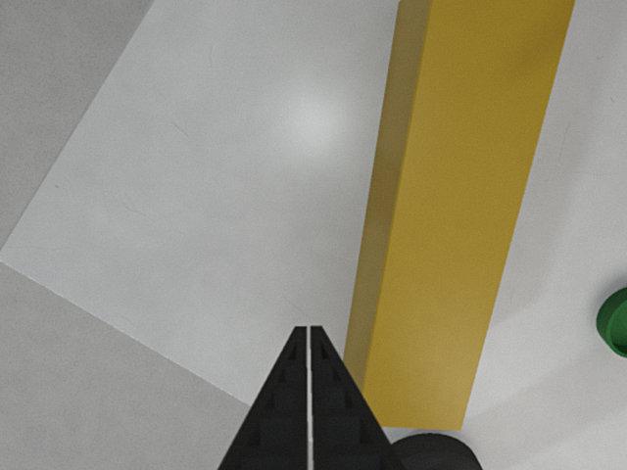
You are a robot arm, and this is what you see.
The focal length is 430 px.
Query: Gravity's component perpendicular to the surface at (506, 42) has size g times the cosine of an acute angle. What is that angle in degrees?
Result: 0
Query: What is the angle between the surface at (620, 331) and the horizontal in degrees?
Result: 0
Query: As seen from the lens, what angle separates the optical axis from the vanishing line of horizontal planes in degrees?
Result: 72
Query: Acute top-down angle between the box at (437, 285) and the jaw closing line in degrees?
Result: 83
